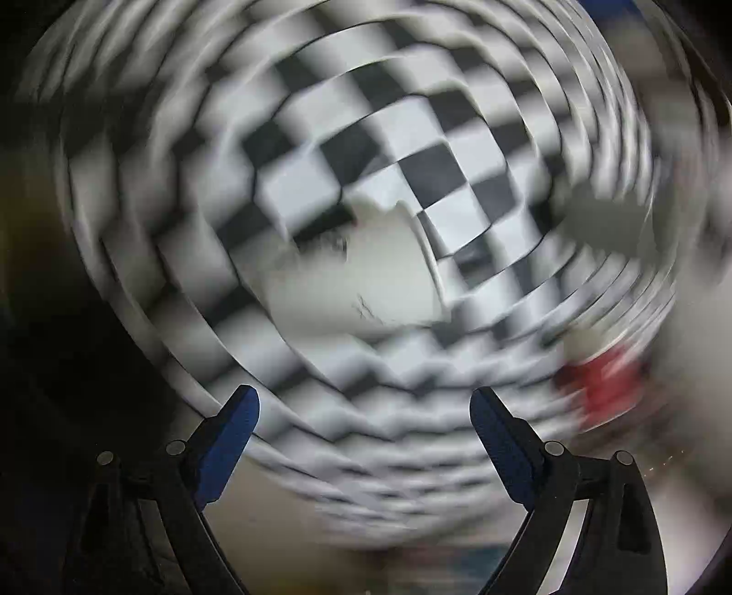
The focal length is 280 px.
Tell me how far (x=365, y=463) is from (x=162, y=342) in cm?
23.9

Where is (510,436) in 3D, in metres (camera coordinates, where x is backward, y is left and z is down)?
(-0.077, -0.048, 0.041)

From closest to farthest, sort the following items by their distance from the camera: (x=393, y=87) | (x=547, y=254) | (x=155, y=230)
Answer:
1. (x=393, y=87)
2. (x=155, y=230)
3. (x=547, y=254)

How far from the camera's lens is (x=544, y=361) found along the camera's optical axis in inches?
9.49

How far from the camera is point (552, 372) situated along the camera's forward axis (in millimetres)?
248

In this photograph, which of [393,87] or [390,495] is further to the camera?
[390,495]

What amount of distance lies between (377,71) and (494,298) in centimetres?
18.8

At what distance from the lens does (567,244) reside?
0.625 ft

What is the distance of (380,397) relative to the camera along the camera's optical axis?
9.62 inches

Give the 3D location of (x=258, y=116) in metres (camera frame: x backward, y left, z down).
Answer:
(-0.131, 0.064, -0.117)

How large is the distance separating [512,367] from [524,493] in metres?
0.204

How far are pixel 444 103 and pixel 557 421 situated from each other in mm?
375

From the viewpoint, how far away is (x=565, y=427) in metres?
0.297

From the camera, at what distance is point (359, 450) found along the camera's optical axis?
0.272m

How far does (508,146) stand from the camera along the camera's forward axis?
0.159m

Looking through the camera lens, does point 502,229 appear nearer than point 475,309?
Yes

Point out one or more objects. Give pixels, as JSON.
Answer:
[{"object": "red cup", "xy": [604, 389]}]

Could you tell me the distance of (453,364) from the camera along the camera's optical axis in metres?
0.238
